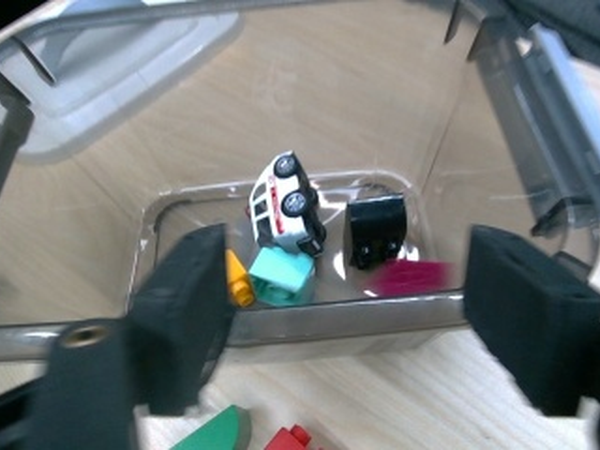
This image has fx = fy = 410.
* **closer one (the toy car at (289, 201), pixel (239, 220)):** The toy car at (289, 201).
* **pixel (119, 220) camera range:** 278 mm.
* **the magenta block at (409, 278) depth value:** 238 mm.
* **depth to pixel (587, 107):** 148 mm.
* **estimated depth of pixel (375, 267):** 252 mm.
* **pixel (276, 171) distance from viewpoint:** 247 mm.
